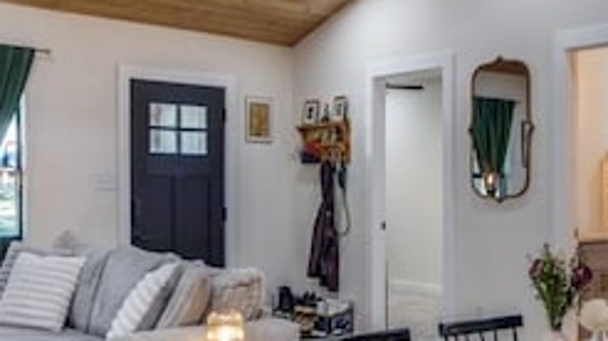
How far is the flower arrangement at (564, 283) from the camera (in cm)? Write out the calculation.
Endpoints: (550, 245), (550, 329)
Real span ≈ 25.6 cm
Span in the image = 329 − 245 = 84 px
Focal length ≈ 880 px
Distance from the camera = focal length × real span / span in the image = 880 × 25.6 / 84 = 268.2 cm
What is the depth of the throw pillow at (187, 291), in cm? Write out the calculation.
Endpoints: (203, 263), (173, 328)
Real span ≈ 31.1 cm
Span in the image = √((203 − 173)² + (328 − 263)²) = 72 px
Distance from the camera = focal length × real span / span in the image = 880 × 31.1 / 72 = 380.1 cm
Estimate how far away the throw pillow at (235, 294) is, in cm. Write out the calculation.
Endpoints: (212, 294), (266, 294)
Real span ≈ 24.5 cm
Span in the image = 266 − 212 = 54 px
Distance from the camera = focal length × real span / span in the image = 880 × 24.5 / 54 = 399.3 cm
